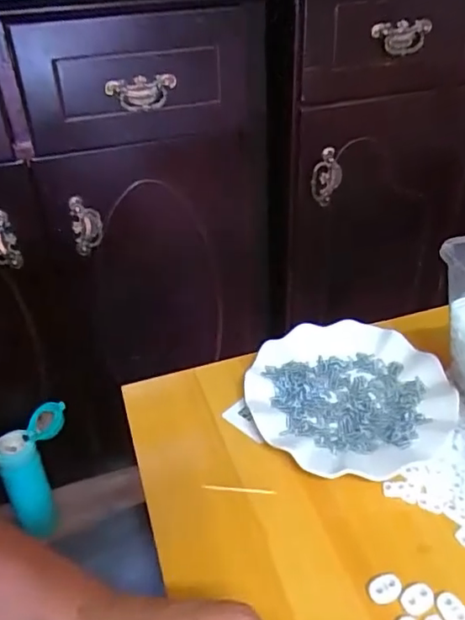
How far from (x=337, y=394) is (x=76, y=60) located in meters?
0.479

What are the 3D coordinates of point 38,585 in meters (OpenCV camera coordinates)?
(-0.105, 0.148, 0.315)

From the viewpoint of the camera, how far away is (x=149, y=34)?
25.08 inches

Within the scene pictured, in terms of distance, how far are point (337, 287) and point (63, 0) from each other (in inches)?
25.40

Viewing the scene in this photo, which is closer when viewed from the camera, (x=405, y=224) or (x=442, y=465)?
(x=442, y=465)

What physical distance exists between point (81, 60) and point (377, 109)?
0.411 m

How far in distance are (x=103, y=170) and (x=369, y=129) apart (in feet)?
1.258

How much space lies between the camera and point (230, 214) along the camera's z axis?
0.851 meters

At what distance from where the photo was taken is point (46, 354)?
881mm

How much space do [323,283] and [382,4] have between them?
0.476 metres

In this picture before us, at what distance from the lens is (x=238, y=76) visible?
70.8 cm

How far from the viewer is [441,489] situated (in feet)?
1.454

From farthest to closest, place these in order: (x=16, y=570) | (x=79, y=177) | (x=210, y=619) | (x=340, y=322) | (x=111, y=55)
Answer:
(x=79, y=177), (x=111, y=55), (x=340, y=322), (x=16, y=570), (x=210, y=619)

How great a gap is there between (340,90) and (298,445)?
50.4 centimetres

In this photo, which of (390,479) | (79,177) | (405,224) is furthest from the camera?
(405,224)

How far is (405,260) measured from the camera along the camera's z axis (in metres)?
0.971

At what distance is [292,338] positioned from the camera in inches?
22.27

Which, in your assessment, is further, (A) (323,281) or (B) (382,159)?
(A) (323,281)

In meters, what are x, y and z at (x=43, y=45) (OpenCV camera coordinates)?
(-0.214, -0.300, 0.596)

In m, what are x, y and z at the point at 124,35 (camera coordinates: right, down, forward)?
(-0.129, -0.326, 0.624)

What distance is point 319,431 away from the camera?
48.7cm

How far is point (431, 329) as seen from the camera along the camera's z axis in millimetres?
601

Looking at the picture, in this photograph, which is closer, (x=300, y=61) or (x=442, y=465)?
(x=442, y=465)
